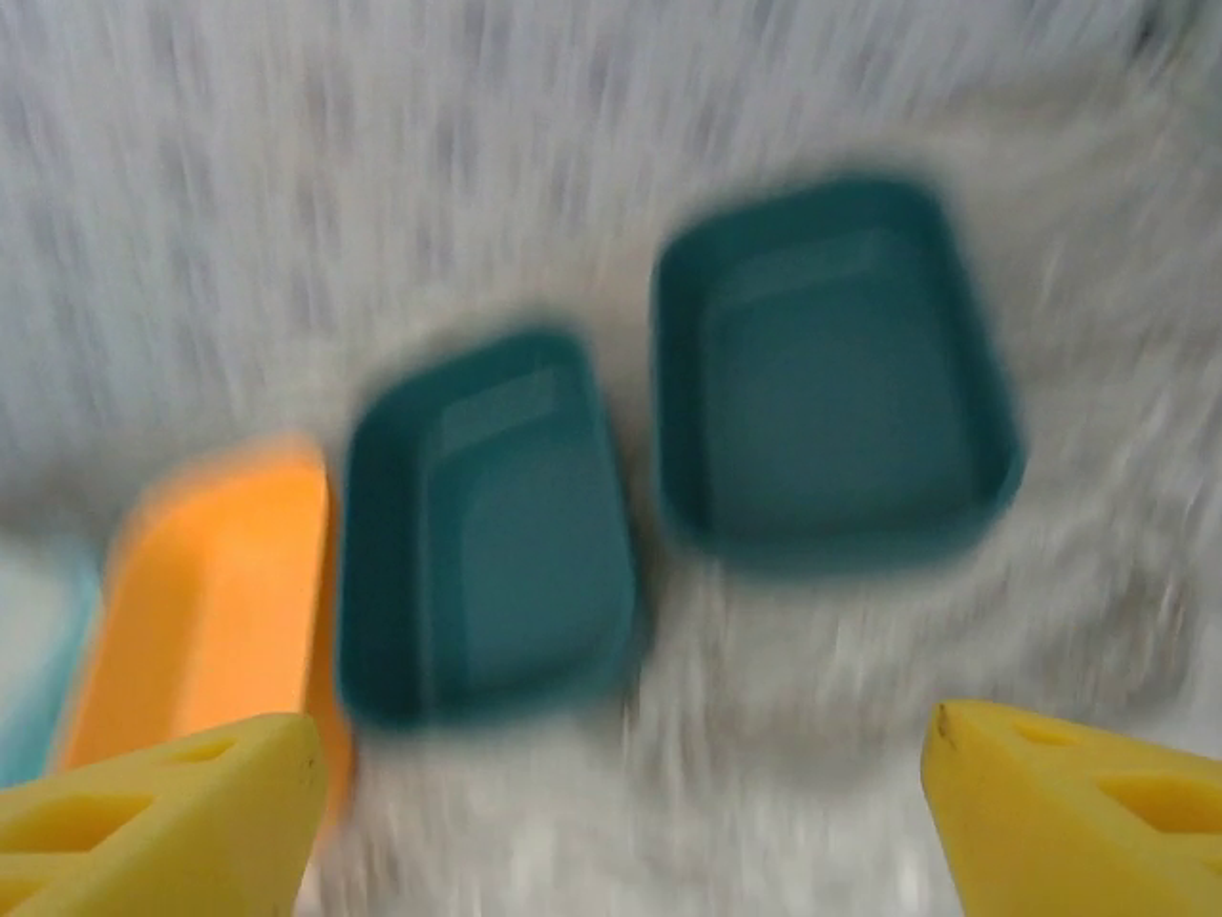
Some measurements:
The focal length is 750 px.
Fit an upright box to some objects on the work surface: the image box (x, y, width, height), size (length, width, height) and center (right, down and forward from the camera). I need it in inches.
1. dark green plastic tray: [653, 174, 370, 399], [9.6, 6.4, 2.7], [4.3, -1.8, 15.7] in

